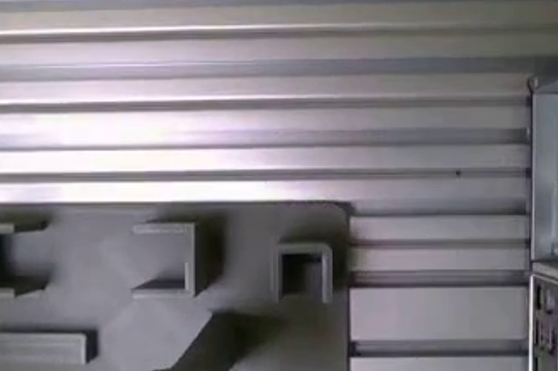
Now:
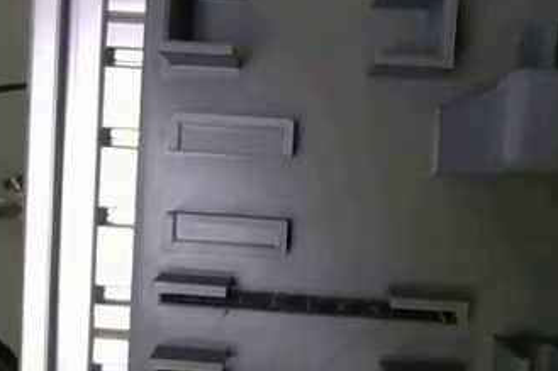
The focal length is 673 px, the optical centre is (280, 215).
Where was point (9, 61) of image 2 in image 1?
out of view
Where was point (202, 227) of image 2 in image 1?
out of view
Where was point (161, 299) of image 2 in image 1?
out of view
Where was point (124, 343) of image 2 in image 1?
out of view
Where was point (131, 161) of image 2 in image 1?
out of view
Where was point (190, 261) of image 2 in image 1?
out of view
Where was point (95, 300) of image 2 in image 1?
out of view
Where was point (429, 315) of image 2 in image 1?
out of view
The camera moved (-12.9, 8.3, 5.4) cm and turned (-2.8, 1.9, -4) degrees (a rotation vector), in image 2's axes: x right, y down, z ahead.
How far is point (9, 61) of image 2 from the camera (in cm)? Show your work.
Match in image 1: out of view, so can't triangulate
Estimated depth ≈ 111.3 cm
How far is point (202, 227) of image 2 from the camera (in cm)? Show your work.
Match in image 1: out of view, so can't triangulate
Estimated depth ≈ 31.8 cm
